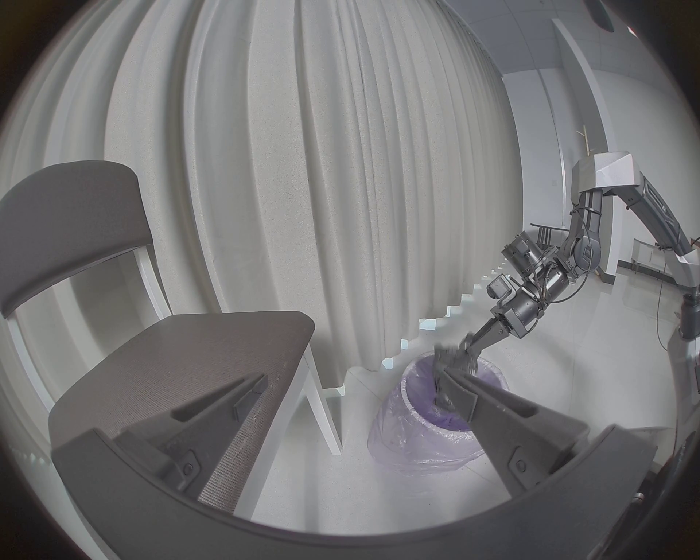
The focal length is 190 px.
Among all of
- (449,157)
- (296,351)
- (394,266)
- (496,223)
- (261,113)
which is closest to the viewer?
(296,351)

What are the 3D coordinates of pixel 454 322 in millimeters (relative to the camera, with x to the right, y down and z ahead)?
(576, 229, 929)

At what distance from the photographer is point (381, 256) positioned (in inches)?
23.14

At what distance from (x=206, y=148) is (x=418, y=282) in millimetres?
790

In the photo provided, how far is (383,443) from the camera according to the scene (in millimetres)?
322

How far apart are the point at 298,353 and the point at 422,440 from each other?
0.940 ft

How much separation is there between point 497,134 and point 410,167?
1.405 meters

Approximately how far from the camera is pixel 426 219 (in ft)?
2.472

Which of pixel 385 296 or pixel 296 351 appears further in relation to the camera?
pixel 385 296

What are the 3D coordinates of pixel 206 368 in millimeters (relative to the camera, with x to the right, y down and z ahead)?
(-164, 104, 176)

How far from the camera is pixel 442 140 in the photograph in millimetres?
646

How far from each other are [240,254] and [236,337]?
0.726 feet

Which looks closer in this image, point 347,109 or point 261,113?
point 261,113

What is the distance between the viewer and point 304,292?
1.664 ft

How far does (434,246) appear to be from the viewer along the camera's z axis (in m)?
0.800

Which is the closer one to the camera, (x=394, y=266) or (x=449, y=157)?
(x=394, y=266)

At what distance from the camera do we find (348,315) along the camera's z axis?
0.638 meters

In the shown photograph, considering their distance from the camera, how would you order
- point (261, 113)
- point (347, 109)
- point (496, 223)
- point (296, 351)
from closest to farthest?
point (296, 351) → point (261, 113) → point (347, 109) → point (496, 223)

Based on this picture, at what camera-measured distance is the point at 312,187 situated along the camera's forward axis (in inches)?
17.03

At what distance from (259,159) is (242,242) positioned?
21.5 cm

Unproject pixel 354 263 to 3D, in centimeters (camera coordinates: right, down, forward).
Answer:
(1.9, -4.9, 55.8)

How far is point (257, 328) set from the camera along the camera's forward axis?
265 millimetres

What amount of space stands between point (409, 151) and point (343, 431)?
942mm
